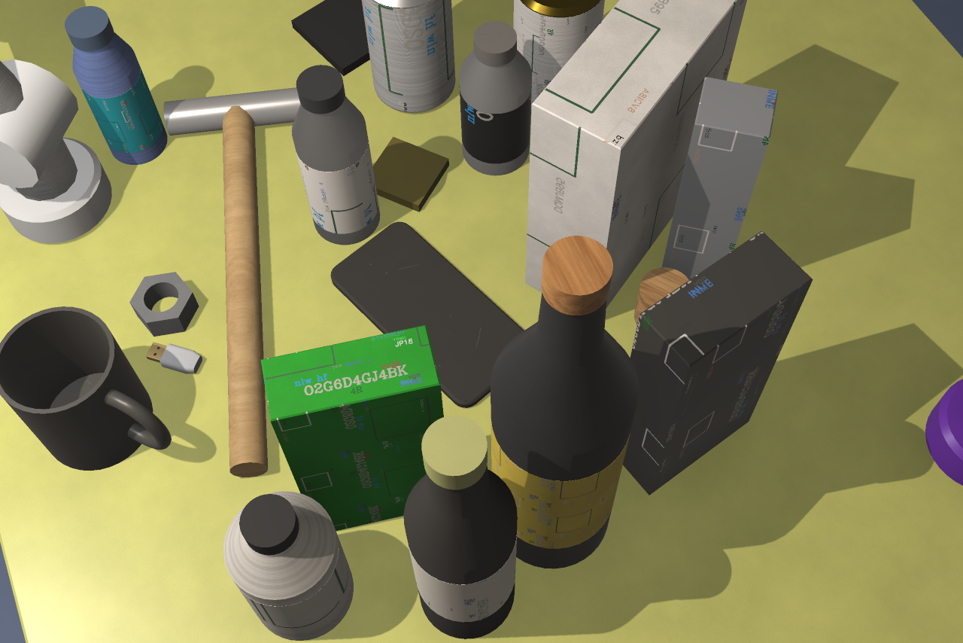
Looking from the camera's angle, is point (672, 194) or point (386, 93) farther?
point (386, 93)

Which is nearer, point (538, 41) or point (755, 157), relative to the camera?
point (755, 157)

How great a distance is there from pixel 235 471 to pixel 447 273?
206 millimetres

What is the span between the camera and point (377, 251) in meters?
0.84

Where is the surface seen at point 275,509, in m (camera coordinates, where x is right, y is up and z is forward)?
(-0.111, -0.101, 0.616)

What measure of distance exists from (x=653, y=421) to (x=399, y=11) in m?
0.35

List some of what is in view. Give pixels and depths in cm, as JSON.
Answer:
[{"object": "bottle", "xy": [115, 87], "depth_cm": 81.9}]

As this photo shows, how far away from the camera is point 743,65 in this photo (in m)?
0.94

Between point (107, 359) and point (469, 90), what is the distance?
0.31 m

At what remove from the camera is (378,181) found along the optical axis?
872 mm

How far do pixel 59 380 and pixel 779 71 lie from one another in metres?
0.60

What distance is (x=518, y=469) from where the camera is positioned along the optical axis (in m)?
0.61

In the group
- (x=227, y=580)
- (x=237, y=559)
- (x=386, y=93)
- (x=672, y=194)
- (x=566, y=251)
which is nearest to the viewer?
(x=566, y=251)

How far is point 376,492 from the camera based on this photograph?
70.3 cm

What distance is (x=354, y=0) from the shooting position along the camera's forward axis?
965 millimetres

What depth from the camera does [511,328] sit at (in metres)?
0.81

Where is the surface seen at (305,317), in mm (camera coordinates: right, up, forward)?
(-126, 3, 824)

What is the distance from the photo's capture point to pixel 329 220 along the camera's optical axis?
82.9cm
